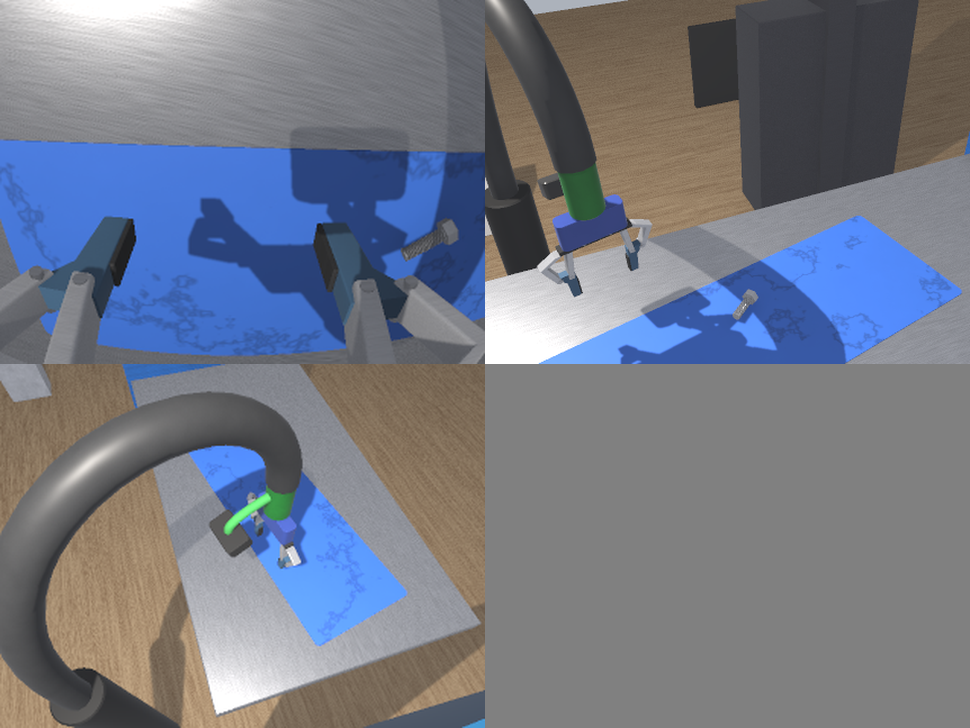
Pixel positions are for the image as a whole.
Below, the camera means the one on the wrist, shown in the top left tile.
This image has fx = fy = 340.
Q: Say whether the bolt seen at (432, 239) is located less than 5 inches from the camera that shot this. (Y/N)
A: N.
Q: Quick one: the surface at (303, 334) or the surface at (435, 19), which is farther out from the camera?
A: I'd go with the surface at (303, 334).
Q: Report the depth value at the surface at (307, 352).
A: 12.3 inches.
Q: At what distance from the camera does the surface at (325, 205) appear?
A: The camera is 8.9 inches from the surface at (325, 205).
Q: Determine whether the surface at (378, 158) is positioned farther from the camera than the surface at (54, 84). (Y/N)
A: Y.
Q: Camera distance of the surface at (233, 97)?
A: Looks like 7.4 inches.
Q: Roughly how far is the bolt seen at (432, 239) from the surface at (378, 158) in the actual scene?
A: approx 3.5 inches
